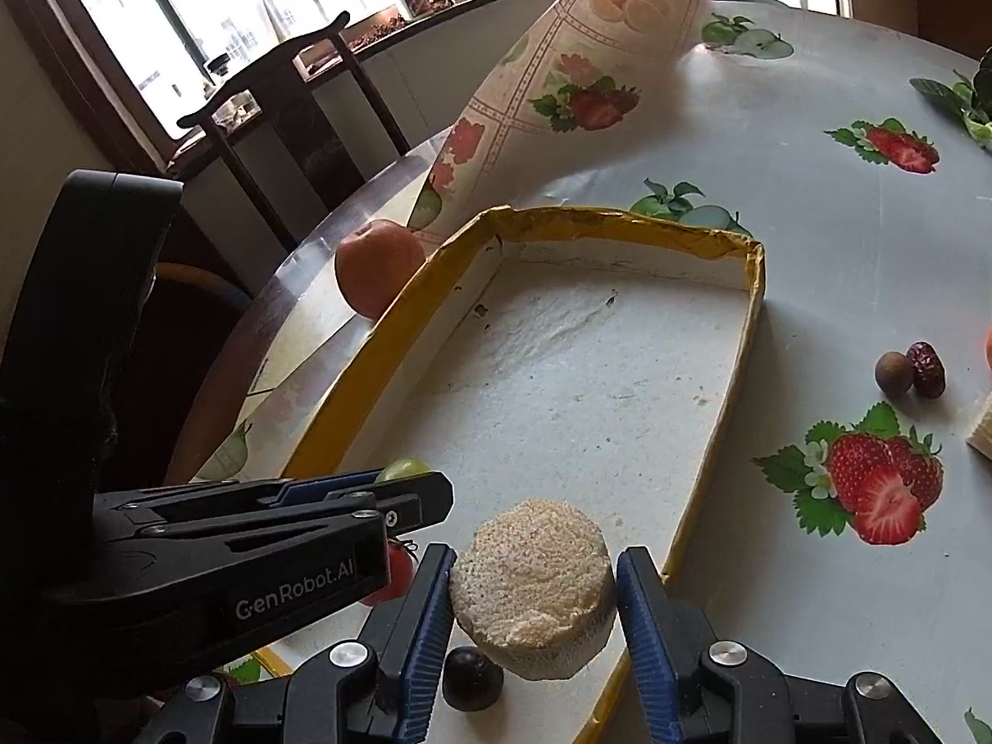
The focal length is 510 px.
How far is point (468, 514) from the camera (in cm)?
24.3
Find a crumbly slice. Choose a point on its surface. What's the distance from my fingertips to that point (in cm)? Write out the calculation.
Where the fingertips would meet: pixel (538, 566), depth ≈ 12.9 cm
Crumbly slice: pixel (531, 587), depth ≈ 10.5 cm
Ahead = object depth − fingertip depth = 10.5 − 12.9 = -2.4 cm
Right of the fingertips ≈ -0.2 cm
Down from the fingertips ≈ -0.2 cm
Distance = √(ahead² + right² + down²) = √((-2.4)² + (-0.2)² + (-0.2)²) = 2.4 cm
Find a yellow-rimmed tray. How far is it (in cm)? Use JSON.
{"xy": [563, 355], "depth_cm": 28.1}
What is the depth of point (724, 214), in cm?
29.1
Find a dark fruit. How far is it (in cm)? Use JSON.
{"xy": [928, 373], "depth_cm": 18.8}
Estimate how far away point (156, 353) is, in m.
1.04
